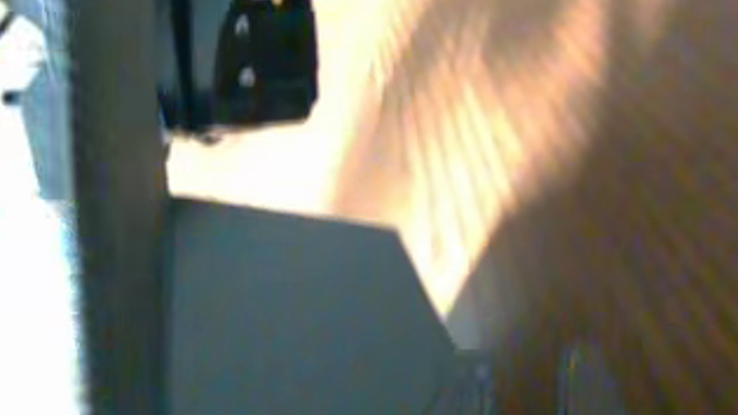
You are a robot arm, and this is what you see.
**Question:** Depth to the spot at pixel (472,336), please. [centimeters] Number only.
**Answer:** 27.7

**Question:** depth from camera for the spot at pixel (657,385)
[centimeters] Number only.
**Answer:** 18.2

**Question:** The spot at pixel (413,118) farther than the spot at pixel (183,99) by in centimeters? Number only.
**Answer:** 16.4

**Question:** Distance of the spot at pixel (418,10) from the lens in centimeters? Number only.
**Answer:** 47.5

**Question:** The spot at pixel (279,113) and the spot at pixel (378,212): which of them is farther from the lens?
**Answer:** spot at pixel (378,212)

